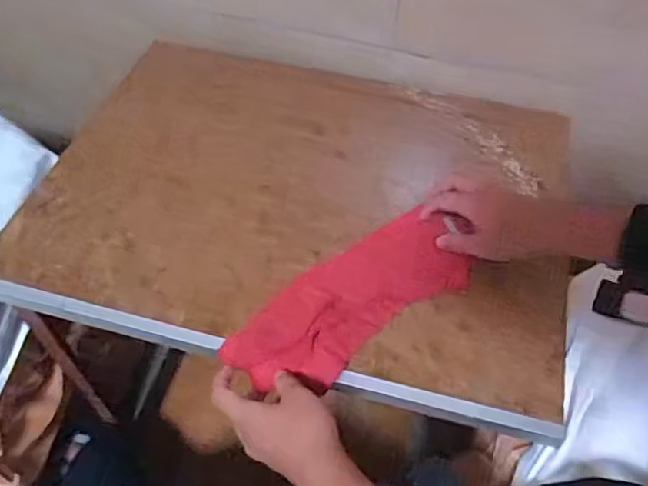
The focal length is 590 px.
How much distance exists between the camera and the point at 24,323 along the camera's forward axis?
2.235 feet

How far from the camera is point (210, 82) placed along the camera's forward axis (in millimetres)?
796

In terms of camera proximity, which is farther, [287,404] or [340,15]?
[340,15]

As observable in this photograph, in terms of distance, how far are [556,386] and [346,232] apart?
0.261 metres

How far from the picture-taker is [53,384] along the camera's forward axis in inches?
29.99

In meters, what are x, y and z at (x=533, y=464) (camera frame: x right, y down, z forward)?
(0.190, 0.201, 0.531)

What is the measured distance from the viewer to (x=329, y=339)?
0.552 meters

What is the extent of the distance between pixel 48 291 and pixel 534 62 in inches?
24.69

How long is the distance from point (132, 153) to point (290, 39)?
275mm

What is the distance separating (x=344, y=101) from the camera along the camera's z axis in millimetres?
796

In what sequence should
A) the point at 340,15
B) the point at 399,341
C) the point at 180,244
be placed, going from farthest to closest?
the point at 340,15
the point at 180,244
the point at 399,341

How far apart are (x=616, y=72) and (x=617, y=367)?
38.5 centimetres

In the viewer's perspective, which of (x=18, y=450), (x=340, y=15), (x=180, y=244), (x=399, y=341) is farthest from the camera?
(x=340, y=15)

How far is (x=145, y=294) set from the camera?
590mm

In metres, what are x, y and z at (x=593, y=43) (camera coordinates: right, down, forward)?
(0.320, -0.237, 0.692)

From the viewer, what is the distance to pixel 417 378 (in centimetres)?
54.2

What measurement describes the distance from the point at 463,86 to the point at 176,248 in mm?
449

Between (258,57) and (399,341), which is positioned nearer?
(399,341)

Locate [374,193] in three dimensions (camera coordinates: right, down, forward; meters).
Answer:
(0.060, -0.059, 0.696)

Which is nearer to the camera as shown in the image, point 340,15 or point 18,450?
point 18,450

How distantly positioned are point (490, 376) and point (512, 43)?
1.386ft

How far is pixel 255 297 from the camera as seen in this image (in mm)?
595

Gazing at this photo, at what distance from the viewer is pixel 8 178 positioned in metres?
0.714
